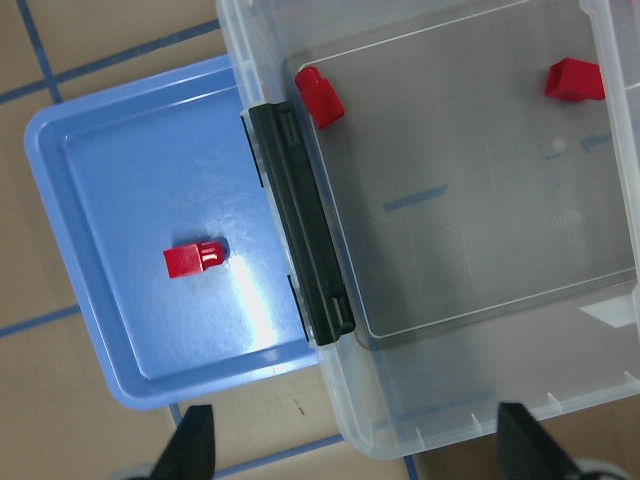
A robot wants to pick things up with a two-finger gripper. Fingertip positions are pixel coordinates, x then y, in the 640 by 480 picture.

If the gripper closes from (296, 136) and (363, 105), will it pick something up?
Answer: Yes

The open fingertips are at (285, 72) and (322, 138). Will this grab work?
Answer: No

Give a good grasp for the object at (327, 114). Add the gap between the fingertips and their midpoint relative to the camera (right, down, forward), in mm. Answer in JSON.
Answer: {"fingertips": [[317, 62], [319, 139]], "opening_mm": 79, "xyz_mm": [-6, -144, 481]}

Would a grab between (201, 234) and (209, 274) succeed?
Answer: Yes

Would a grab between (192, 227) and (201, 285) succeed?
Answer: Yes

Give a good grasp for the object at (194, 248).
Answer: [[192, 232], [204, 279]]

